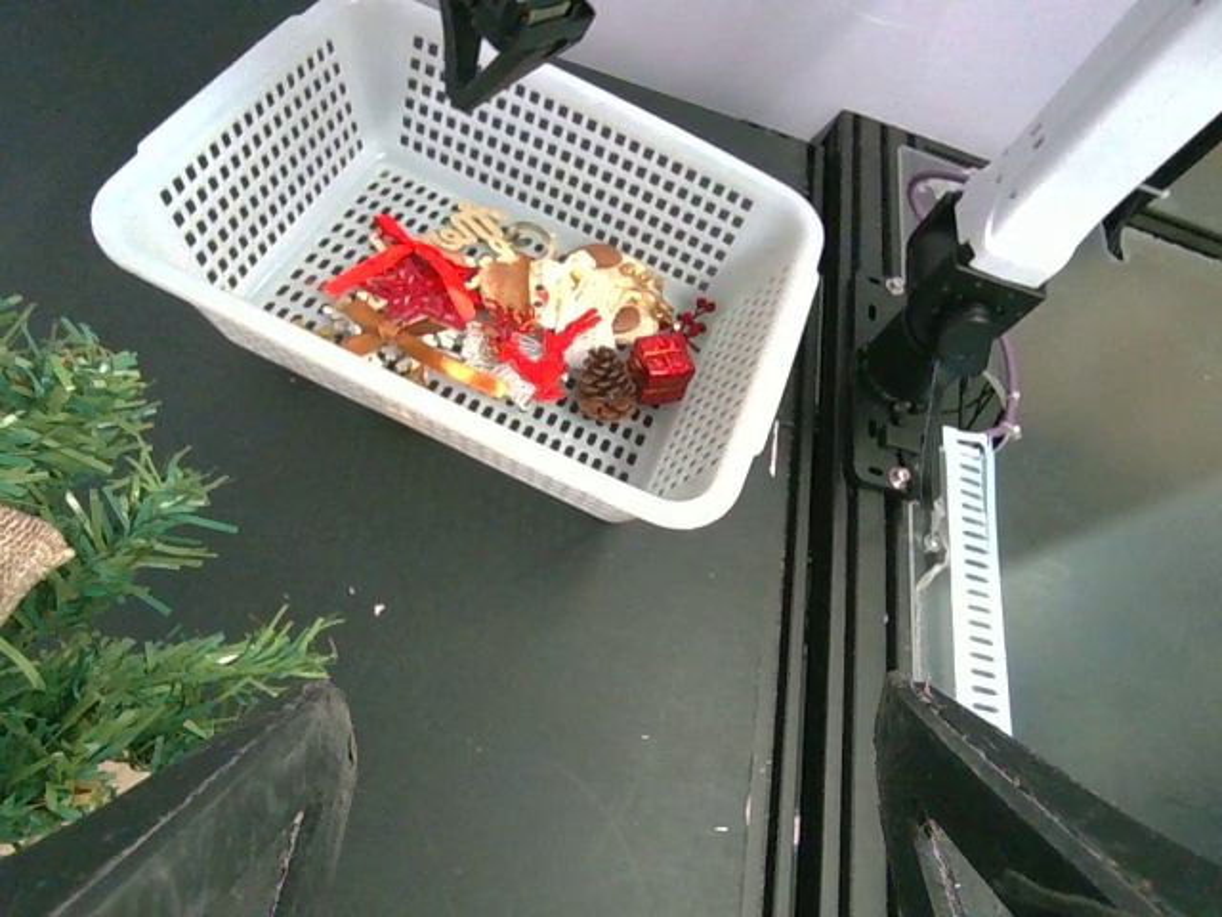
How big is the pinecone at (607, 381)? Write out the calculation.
Actual span ≈ 4.6 cm
Endpoints: (607, 348), (607, 423)
Apparent span = 423 − 348 = 75 px
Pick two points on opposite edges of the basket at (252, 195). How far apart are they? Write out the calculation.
Actual span ≈ 35.0 cm
Endpoints: (185, 105), (781, 390)
Apparent span = √((781 − 185)² + (390 − 105)²) = 661 px
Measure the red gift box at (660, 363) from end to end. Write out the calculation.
Actual span ≈ 4.6 cm
Endpoints: (652, 334), (672, 402)
Apparent span = √((672 − 652)² + (402 − 334)²) = 71 px
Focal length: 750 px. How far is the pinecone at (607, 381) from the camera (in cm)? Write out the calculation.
Depth = focal length × actual span / apparent span = 750 × 4.6 / 75 = 46.0 cm
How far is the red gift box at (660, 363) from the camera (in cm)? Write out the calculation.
Depth = focal length × actual span / apparent span = 750 × 4.6 / 71 = 48.6 cm
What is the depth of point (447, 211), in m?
0.535
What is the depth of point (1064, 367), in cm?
63.8
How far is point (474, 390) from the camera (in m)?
0.474
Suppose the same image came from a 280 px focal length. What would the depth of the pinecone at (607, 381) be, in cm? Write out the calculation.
Depth = focal length × actual span / apparent span = 280 × 4.6 / 75 = 17.2 cm
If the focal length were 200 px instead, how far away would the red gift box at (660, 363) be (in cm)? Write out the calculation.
Depth = focal length × actual span / apparent span = 200 × 4.6 / 71 = 13.0 cm
